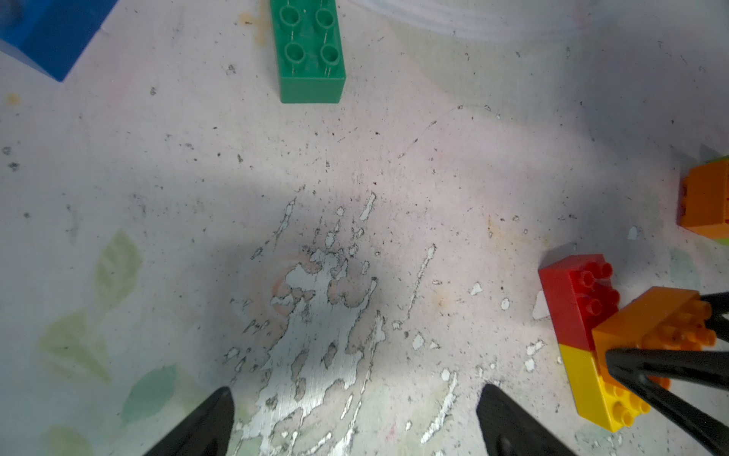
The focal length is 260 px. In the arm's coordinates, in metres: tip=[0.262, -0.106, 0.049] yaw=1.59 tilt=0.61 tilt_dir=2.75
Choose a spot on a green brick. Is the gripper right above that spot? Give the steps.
Green brick: pixel (311, 51)
Where the gripper would land: (335, 353)
Gap right in the picture ≈ -0.017 m
Gap up in the picture ≈ 0.137 m
Picture right, in the arm's axes = (cos(yaw), sin(yaw)) = (cos(1.59), sin(1.59)) = (-0.019, 1.000)
Picture up, in the arm's axes = (-sin(yaw), cos(yaw)) = (-1.000, -0.019)
Move = gap right × picture right + gap up × picture up = -0.017 × (-0.019, 1.000) + 0.137 × (-1.000, -0.019) = (-0.137, -0.020) m
Goal = tip + move = (0.262, -0.106) + (-0.137, -0.020) = (0.125, -0.126) m
Distance to move = √((-0.137)² + (-0.020)²) = 0.138 m
Lined up (within 0.02 m)? 0.138 ≥ 0.02, so no
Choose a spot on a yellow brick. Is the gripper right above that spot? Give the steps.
Yellow brick: pixel (588, 389)
Where the gripper would land: (335, 353)
Gap right in the picture ≈ 0.153 m
Gap up in the picture ≈ -0.027 m
Picture right, in the arm's axes = (cos(yaw), sin(yaw)) = (cos(1.59), sin(1.59)) = (-0.019, 1.000)
Picture up, in the arm's axes = (-sin(yaw), cos(yaw)) = (-1.000, -0.019)
Move = gap right × picture right + gap up × picture up = 0.153 × (-0.019, 1.000) + (-0.027) × (-1.000, -0.019) = (0.024, 0.154) m
Goal = tip + move = (0.262, -0.106) + (0.024, 0.154) = (0.286, 0.048) m
Distance to move = √(0.024² + 0.154²) = 0.156 m
Lined up (within 0.02 m)? 0.156 ≥ 0.02, so no
